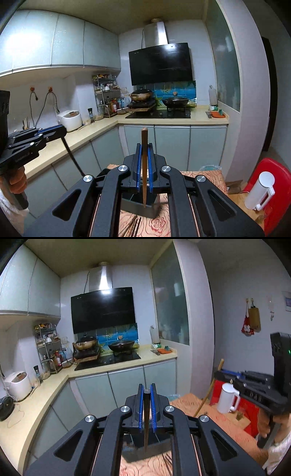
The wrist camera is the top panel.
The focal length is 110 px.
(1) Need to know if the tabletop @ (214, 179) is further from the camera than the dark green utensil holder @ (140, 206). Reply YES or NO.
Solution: YES.
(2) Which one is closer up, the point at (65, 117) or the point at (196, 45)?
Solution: The point at (65, 117).
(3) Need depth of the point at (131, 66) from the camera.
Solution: 1476 mm.
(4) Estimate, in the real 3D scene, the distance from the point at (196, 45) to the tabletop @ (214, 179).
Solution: 1558 mm.
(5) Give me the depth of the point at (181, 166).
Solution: 1159 mm.
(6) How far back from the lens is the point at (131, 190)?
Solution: 65 mm.
